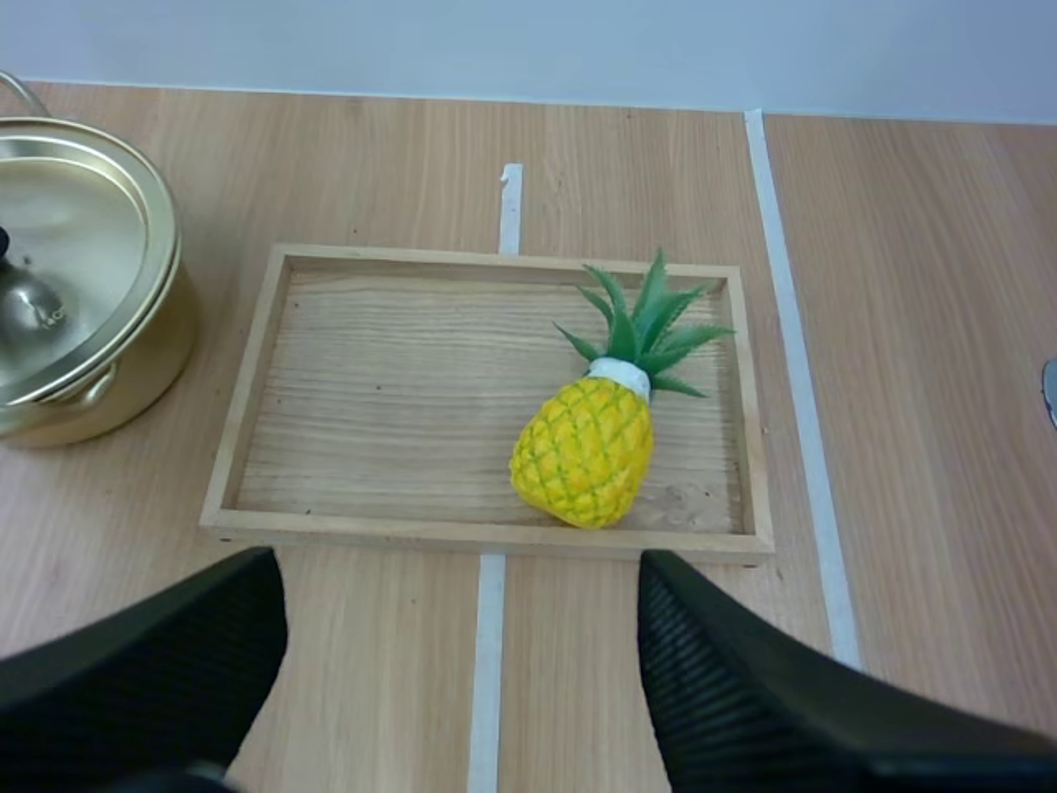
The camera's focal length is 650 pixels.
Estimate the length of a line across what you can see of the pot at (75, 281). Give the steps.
Real span ≈ 15.4 cm
Opposite edges: (99, 131), (99, 436)
Span in pixels = 436 - 131 = 305 px
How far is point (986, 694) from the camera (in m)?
0.290
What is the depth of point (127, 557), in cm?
30.7
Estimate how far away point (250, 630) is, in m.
0.104
